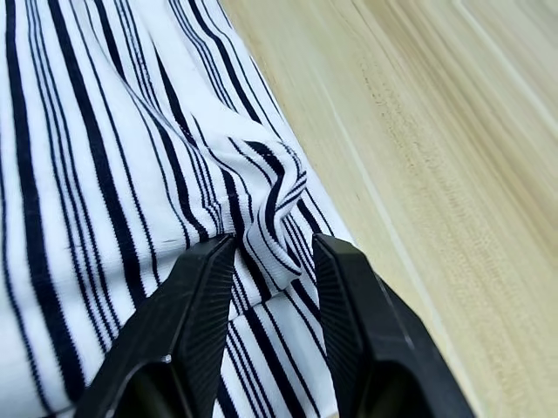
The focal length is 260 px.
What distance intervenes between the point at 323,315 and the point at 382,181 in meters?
0.104

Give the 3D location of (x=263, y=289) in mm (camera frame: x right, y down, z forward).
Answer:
(-6, 26, 104)

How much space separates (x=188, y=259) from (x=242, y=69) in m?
0.132

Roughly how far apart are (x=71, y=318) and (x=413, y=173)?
0.595 feet

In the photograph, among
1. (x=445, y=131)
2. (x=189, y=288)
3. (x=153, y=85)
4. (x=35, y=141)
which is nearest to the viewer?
(x=189, y=288)

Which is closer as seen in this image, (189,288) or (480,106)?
(189,288)

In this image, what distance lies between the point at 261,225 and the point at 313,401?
7.0cm

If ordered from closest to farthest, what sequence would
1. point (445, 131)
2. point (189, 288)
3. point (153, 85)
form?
point (189, 288) → point (153, 85) → point (445, 131)

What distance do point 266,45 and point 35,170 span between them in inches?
5.86

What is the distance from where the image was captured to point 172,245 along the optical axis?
3.59 inches

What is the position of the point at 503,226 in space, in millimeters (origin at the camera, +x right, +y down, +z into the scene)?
(145, 2, 171)

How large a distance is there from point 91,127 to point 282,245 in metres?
0.085

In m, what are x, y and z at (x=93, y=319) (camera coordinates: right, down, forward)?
(-0.056, 0.029, 0.079)

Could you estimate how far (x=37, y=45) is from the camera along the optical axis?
0.369ft

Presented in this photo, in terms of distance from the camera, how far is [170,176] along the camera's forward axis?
0.332 ft

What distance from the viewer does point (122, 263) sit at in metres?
0.084

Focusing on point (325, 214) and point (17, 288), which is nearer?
point (17, 288)

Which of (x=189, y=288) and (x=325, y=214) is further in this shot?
(x=325, y=214)

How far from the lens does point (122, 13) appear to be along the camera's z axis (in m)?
0.144

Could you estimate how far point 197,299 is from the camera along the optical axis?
0.205 feet

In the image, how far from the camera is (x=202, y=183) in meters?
0.104

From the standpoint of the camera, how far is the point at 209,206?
100mm

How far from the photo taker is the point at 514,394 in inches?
4.99
